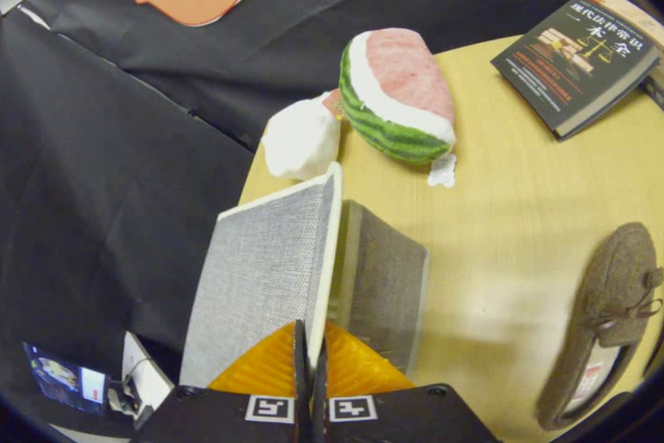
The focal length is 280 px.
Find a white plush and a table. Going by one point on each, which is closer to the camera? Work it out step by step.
White plush: at (301, 139), depth: about 42.8 cm
Table: at (515, 212), depth: about 25.2 cm
Depths: 25.2 < 42.8
Closer to the camera: table
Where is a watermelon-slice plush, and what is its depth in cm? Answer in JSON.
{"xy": [401, 96], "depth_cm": 29.5}
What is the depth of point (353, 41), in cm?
36.8
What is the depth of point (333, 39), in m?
0.560
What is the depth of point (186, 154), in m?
0.878
